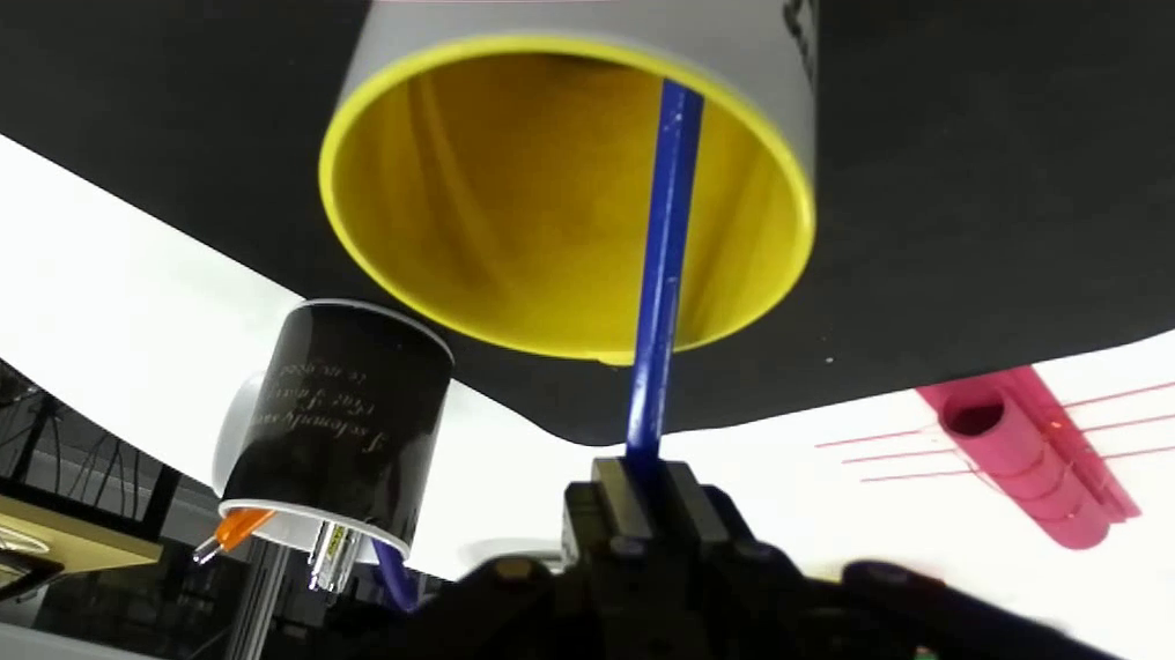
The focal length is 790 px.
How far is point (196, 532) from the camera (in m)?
4.290
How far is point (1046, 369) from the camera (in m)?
0.316
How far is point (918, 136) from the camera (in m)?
0.221
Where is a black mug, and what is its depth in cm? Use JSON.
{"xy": [338, 452], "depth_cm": 33.3}
